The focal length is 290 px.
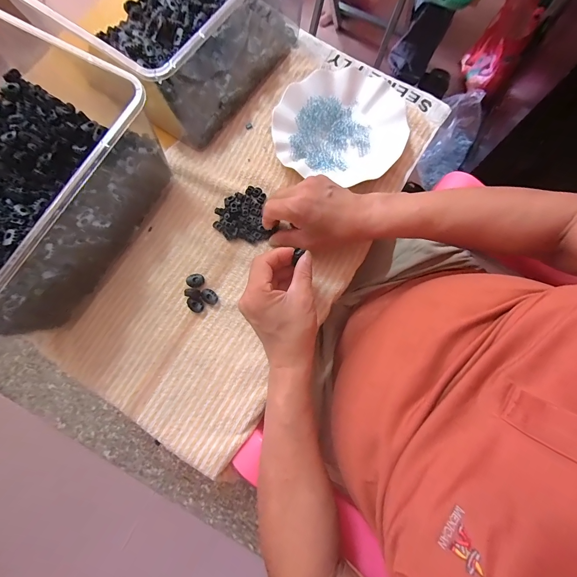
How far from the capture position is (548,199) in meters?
0.318

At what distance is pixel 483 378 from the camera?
0.230 meters

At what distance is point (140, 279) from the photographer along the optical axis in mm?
390

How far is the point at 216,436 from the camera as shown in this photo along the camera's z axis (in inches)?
13.74

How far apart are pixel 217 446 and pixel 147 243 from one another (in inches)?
10.95

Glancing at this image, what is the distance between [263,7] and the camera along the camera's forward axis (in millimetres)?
448

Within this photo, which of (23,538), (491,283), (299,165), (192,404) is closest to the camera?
(491,283)

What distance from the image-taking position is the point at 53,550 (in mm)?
975

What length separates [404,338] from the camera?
318 millimetres

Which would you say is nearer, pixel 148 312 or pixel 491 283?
pixel 491 283

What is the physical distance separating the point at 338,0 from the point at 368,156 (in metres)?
1.002

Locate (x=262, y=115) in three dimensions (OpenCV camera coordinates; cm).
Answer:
(-3.9, -25.8, 43.0)

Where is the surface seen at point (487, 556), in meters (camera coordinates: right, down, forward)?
(0.114, 0.154, 0.166)

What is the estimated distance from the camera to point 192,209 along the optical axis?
40.4 cm

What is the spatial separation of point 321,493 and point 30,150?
1.790 ft

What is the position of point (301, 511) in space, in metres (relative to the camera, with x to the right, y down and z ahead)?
(0.013, 0.215, 0.278)

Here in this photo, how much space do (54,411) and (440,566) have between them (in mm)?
1059

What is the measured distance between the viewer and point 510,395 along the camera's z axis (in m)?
0.207

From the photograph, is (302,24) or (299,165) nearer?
(299,165)

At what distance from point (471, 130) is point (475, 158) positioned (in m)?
0.083

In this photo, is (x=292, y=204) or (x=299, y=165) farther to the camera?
(x=299, y=165)

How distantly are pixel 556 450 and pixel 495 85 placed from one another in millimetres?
1138

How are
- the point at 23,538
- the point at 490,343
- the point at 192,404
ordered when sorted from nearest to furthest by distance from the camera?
the point at 490,343 → the point at 192,404 → the point at 23,538
